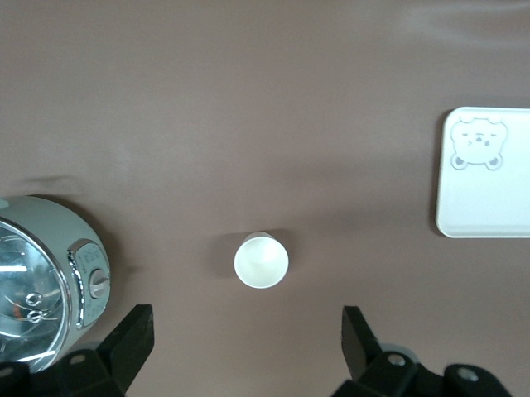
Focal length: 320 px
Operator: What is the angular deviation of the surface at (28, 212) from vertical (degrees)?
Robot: 5
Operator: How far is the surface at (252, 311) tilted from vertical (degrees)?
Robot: 90
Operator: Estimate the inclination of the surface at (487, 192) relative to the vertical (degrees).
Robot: 90
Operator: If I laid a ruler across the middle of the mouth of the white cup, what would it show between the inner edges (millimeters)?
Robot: 69
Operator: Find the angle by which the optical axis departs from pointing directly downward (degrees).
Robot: 7
